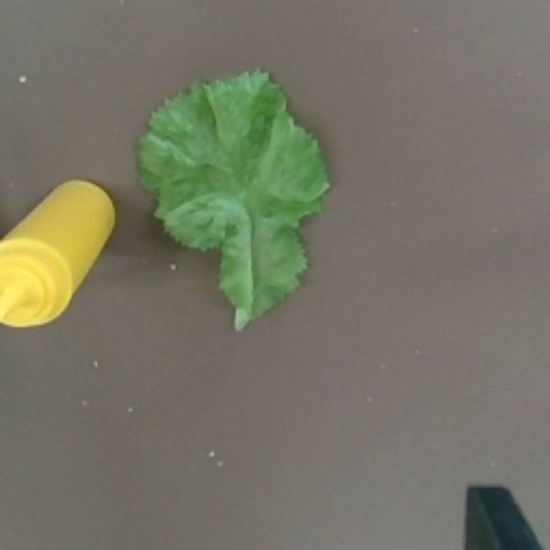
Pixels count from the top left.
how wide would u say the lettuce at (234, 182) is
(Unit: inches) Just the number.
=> 4.3
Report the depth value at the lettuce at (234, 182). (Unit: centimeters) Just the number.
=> 54.8
